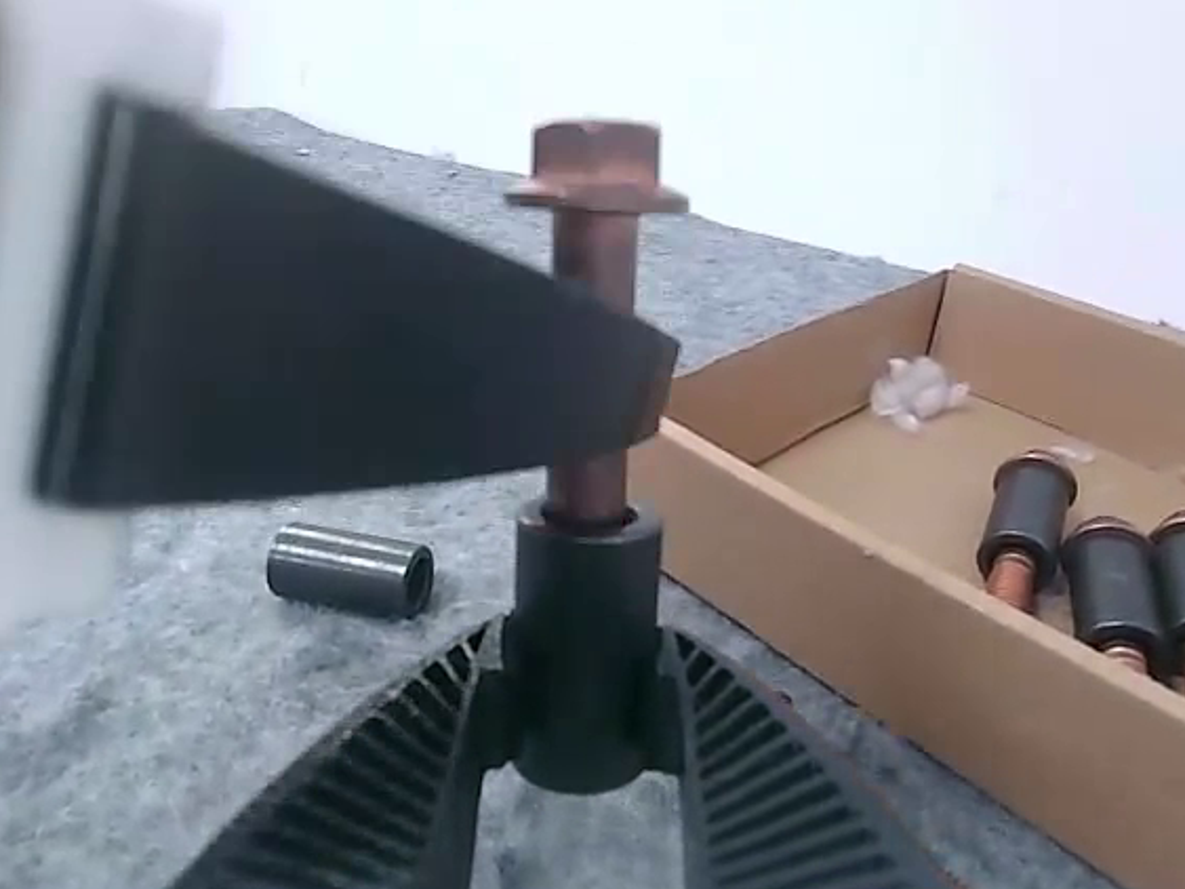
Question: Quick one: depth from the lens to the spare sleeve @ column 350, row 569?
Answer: 8.1 in

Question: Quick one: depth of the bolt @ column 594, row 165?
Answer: 3.7 in

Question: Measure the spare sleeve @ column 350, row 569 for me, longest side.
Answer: 1.4 in

